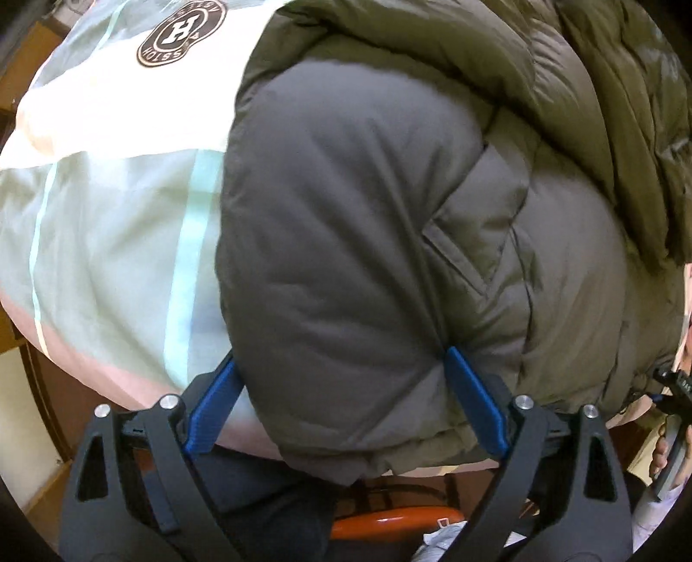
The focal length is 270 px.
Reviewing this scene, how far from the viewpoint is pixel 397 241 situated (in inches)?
3.15

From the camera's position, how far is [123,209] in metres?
0.120

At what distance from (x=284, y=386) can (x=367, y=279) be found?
0.162 ft

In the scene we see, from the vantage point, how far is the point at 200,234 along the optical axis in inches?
4.93

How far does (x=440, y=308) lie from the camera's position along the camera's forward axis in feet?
0.301

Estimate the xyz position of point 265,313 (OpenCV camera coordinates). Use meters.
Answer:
(-0.026, 0.012, 0.082)

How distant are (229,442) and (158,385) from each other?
60 millimetres

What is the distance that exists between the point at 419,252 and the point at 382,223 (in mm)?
16

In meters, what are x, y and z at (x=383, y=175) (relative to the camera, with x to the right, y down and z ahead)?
(0.011, -0.030, 0.075)

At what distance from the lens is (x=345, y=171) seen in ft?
0.243

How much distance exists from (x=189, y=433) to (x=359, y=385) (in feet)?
0.194

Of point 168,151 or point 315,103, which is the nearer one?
point 315,103

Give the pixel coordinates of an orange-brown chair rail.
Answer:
[389, 519]

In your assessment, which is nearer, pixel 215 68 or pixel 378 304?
pixel 378 304

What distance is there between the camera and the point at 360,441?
0.090 meters

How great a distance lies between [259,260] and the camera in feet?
0.262

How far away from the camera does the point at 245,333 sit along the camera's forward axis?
89 mm

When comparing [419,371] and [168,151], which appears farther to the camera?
[168,151]

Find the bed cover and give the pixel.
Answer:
(108, 194)
